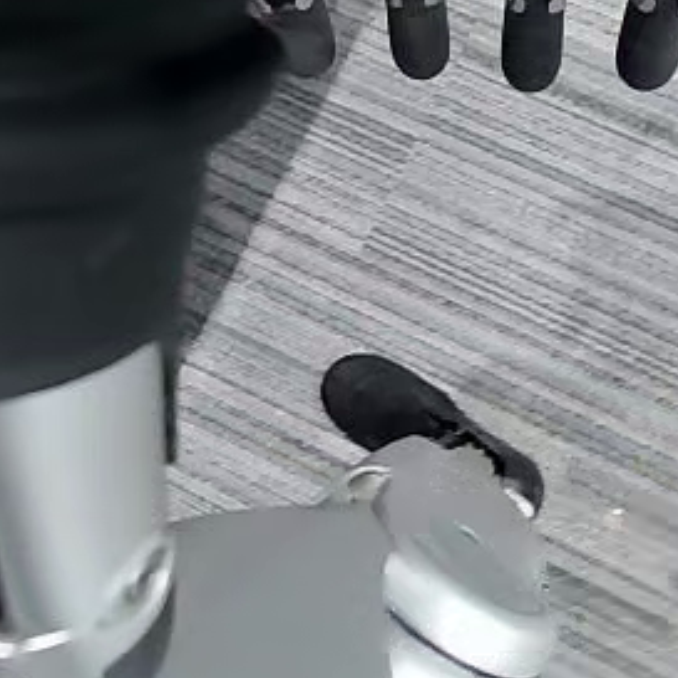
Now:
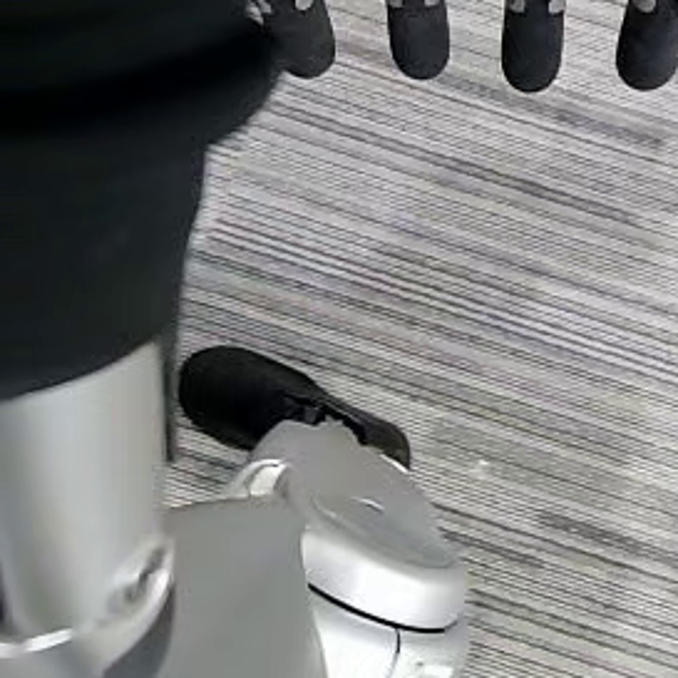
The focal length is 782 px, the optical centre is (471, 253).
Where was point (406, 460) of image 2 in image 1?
[537, 497]
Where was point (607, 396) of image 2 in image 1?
out of view
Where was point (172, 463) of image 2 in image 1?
[308, 466]
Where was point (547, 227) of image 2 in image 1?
out of view
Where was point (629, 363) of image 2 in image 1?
out of view
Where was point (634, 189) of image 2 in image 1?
out of view
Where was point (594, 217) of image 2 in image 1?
out of view
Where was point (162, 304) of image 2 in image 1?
on the gripper
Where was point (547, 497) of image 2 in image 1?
out of view
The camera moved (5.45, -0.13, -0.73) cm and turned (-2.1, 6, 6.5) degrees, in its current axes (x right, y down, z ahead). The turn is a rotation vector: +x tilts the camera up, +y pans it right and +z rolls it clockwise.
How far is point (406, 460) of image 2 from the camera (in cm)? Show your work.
Same point in image 1: (537, 497)
Lens distortion: small
Corrected for the turn = (537, 497) rotated by (2.1, -6, -6.5) degrees = (480, 461)
Parallax in x = 480 − 406 = 74 px
Pixels from centre = 480 − 471 = 9 px
Depth = (focal length × move right − pixels from centre × move ahead) ÷ parallax = (782 × 5.45 − 9 × (-0.73)) ÷ 74 = (4261.9 − (-6.57)) ÷ 74 = 4268.47 ÷ 74 = 57.7 cm
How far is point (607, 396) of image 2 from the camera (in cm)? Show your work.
Same point in image 1: out of view, so can't triangulate
Estimated depth ≈ 59.1 cm
